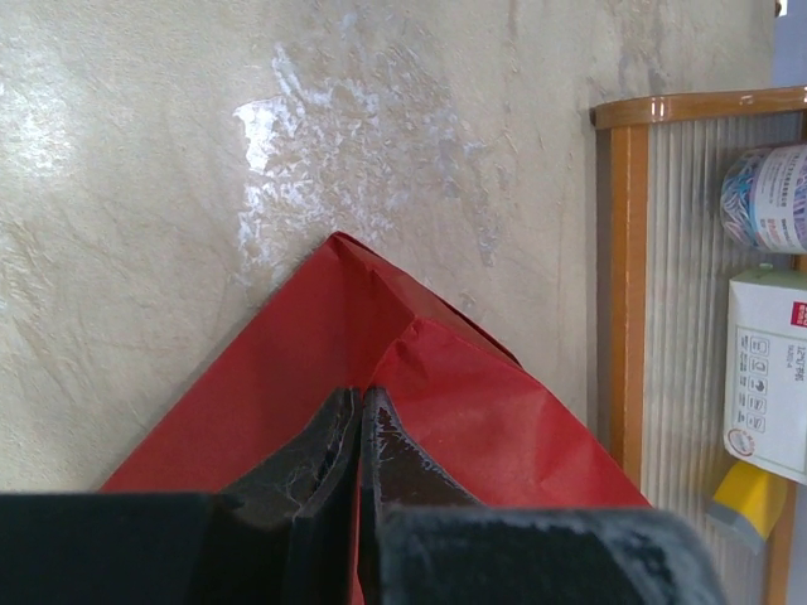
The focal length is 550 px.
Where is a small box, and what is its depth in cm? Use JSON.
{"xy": [796, 311], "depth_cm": 27.8}
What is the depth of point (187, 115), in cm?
17.8
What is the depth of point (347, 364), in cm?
17.7
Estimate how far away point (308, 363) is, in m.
0.185
